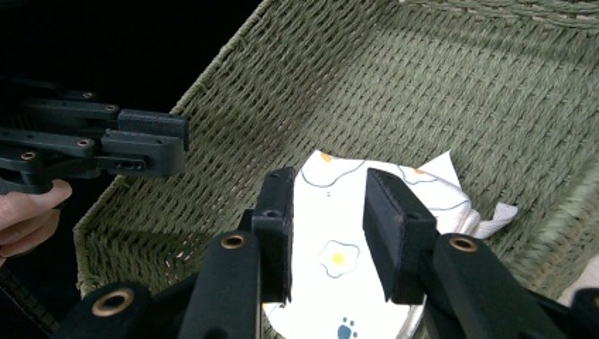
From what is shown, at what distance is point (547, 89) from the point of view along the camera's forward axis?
21.2 cm

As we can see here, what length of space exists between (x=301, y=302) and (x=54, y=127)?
19.9 centimetres

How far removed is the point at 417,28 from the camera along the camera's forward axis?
0.31m

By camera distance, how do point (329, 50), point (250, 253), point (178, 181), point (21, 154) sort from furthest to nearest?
1. point (329, 50)
2. point (178, 181)
3. point (21, 154)
4. point (250, 253)

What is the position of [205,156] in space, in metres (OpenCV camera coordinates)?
(-0.088, -0.014, 0.293)

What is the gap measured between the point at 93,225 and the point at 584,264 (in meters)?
0.34

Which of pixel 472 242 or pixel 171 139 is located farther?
pixel 171 139

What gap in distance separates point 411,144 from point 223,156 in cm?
17.5

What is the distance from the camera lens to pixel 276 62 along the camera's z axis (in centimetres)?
29.1

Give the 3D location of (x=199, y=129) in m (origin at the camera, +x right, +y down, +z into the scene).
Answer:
(-0.089, -0.037, 0.276)

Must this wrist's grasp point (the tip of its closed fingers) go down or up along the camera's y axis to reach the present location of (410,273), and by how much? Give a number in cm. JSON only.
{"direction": "down", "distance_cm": 1.8}

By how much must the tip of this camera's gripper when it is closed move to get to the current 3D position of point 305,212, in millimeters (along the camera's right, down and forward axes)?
(-3, 27, 146)

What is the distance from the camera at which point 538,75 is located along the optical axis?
0.720 ft

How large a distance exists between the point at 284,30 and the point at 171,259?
252 mm

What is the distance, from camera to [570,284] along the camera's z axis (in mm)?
164

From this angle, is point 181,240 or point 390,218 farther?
point 181,240

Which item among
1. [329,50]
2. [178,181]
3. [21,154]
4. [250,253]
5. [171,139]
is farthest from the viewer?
[329,50]

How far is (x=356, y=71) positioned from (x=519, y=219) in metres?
0.21

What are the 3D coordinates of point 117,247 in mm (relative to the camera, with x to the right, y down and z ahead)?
(-161, 69, 272)

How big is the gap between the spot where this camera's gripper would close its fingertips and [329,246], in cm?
12.7

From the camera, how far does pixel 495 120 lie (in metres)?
0.22

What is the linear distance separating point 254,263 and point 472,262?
44 mm

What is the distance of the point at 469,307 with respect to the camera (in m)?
0.05

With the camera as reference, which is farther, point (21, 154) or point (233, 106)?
point (233, 106)

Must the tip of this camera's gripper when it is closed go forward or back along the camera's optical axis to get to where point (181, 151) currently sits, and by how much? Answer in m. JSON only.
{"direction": "forward", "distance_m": 0.069}

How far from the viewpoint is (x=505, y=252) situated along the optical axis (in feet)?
0.60

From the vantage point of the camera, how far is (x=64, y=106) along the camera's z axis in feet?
0.61
